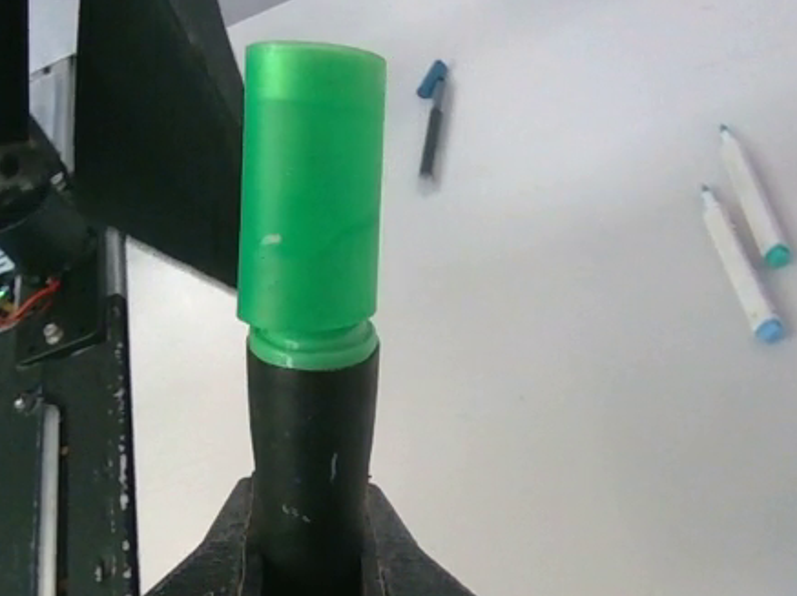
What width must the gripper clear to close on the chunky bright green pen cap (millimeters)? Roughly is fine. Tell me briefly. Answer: About 15 millimetres across.
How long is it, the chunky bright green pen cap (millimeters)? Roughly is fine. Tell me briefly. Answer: Around 34 millimetres long.
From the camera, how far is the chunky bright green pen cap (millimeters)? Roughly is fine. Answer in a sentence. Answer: It's 79 millimetres away.
